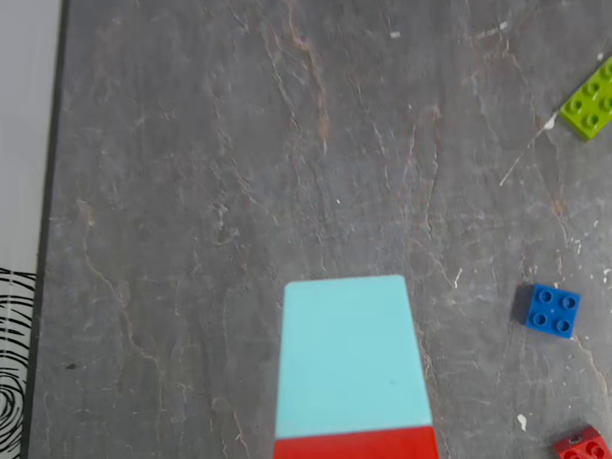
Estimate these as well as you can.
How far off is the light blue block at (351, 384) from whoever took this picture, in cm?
8.0 centimeters.
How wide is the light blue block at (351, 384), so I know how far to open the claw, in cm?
3.1 centimeters.
